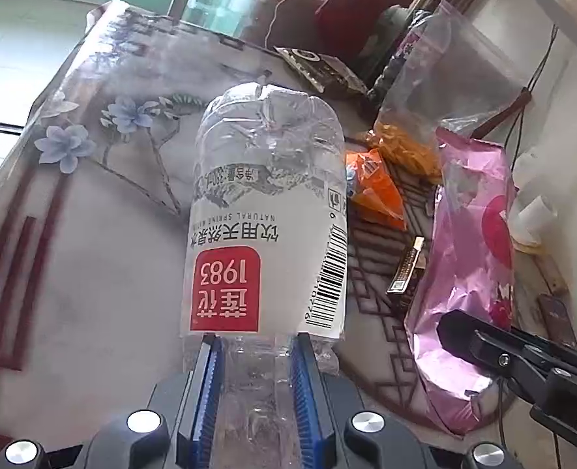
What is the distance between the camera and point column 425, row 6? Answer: Close to 42.1 in.
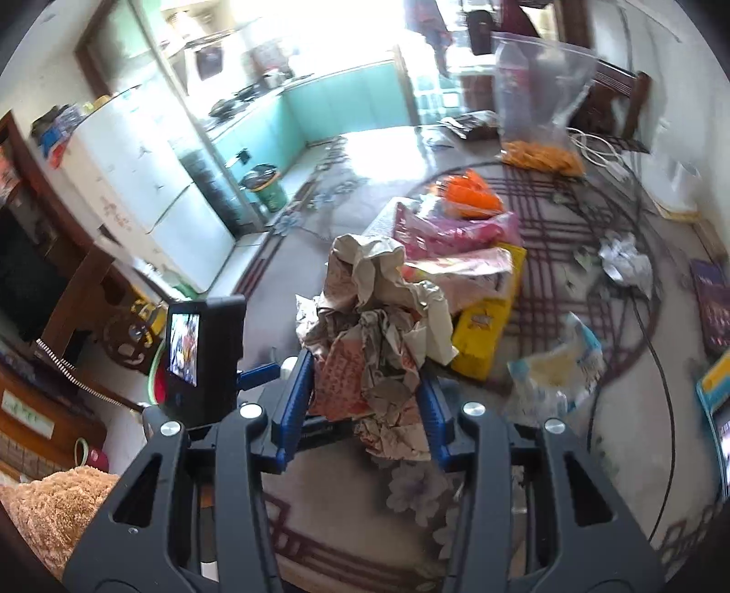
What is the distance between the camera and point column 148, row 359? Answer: Close to 24.7 in.
